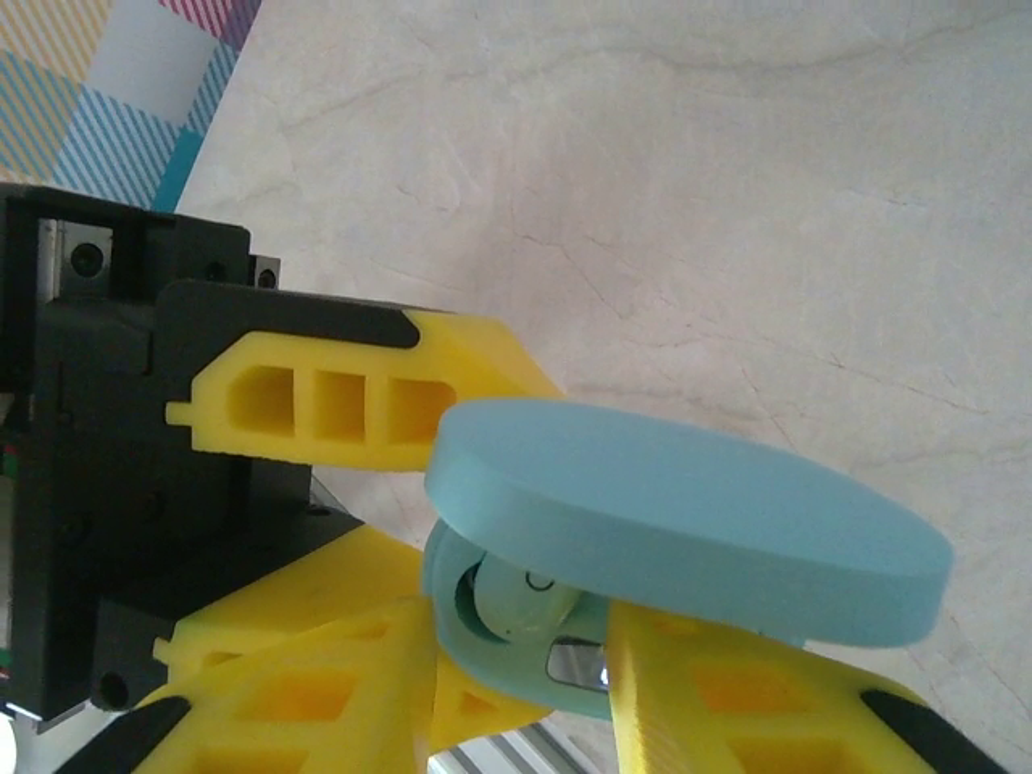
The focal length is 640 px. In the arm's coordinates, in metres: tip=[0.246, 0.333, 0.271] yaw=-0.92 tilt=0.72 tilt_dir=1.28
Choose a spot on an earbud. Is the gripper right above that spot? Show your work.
Earbud: at (521, 605)
Where the gripper would land: (518, 628)
Gap right in the image ≈ 0.001 m
Gap up in the image ≈ 0.003 m
Image right, in the arm's axes = (cos(yaw), sin(yaw)) = (cos(-0.92), sin(-0.92)) = (0.606, -0.796)
Image up, in the arm's axes = (-sin(yaw), cos(yaw)) = (0.796, 0.606)
Move = gap right × image right + gap up × image up = 0.001 × (0.606, -0.796) + 0.003 × (0.796, 0.606) = (0.003, 0.001) m
Target = tip + move = (0.246, 0.333) + (0.003, 0.001) = (0.249, 0.334) m
Length of the move = √(0.003² + 0.001²) = 0.003 m
Lined up (within 0.02 m)? 0.003 < 0.02, so yes
